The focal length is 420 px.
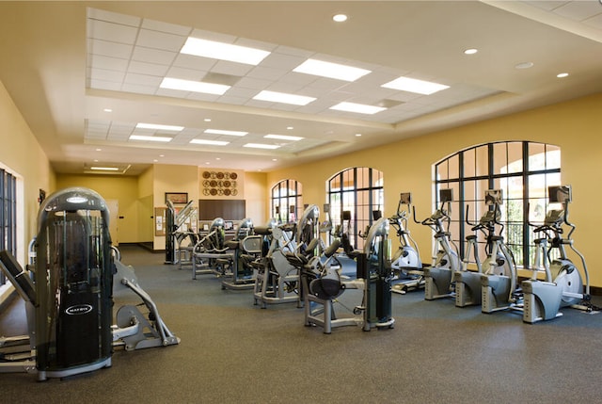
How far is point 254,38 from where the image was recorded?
4551 mm

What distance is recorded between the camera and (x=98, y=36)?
492 cm

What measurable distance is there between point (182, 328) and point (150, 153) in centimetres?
916

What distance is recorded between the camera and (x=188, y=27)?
15.4 ft

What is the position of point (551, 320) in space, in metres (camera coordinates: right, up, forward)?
(3.21, -1.52, 5.40)

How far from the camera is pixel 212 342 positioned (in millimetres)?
4590

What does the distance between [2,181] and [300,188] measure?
11.0 meters

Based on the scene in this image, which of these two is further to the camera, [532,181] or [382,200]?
[382,200]

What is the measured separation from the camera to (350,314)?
19.1 ft

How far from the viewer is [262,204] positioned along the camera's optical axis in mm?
18750

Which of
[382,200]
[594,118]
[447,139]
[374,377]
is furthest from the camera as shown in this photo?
[382,200]

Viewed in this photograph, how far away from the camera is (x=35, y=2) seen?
3729 millimetres

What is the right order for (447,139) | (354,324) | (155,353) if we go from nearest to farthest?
1. (155,353)
2. (354,324)
3. (447,139)

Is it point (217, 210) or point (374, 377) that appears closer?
point (374, 377)

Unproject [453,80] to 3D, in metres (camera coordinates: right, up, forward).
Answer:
(2.22, 1.76, 6.12)

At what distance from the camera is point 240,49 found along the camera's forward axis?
5383 mm

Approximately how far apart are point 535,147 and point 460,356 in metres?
5.50

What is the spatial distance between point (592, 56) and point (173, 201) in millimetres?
13361

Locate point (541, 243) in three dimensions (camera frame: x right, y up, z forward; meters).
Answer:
(3.22, -0.55, 5.65)

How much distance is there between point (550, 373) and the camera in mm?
3662

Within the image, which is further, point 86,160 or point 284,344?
point 86,160

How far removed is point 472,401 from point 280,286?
11.7ft

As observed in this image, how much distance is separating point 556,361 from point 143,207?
17.1m
